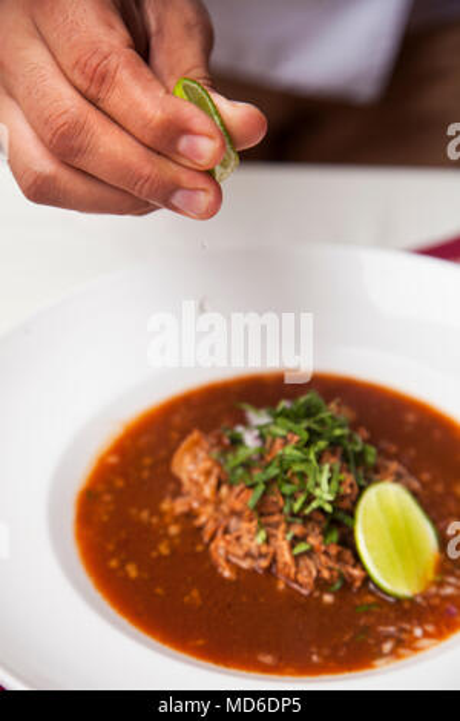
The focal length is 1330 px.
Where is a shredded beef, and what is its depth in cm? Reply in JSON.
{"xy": [246, 523], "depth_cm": 51.4}
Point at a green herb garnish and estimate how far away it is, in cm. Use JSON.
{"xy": [299, 460], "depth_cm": 51.2}
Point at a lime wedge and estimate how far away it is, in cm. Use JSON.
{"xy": [396, 540], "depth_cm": 50.4}
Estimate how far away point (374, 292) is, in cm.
62.3
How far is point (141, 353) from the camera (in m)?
0.603
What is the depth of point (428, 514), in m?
0.528
